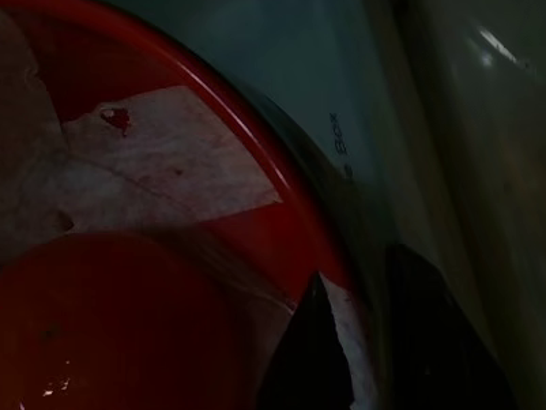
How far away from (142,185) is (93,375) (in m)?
0.047

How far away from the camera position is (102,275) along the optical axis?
10.9 cm

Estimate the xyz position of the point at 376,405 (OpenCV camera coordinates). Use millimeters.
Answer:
(14, 26, 70)

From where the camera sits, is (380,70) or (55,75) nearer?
(55,75)

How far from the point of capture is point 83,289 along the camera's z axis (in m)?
0.106

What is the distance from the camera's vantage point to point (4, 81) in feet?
0.366

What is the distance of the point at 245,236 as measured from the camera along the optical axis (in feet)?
0.408

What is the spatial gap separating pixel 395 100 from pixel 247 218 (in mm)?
301

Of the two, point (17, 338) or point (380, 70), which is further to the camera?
point (380, 70)

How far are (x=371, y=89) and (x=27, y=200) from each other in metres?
0.289

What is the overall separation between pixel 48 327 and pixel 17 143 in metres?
0.047

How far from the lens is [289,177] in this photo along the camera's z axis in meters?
0.073

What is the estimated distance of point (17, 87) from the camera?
0.113 meters

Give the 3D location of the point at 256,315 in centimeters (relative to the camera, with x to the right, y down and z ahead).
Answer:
(-0.4, 2.5, 12.6)

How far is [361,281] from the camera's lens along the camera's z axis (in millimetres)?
73

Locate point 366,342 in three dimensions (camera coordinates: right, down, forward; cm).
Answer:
(1.3, 1.8, 7.2)

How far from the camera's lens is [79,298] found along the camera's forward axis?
4.14 inches

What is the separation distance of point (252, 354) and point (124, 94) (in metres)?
0.063

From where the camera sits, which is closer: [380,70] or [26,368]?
[26,368]

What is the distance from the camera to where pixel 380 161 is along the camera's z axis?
37.0 centimetres
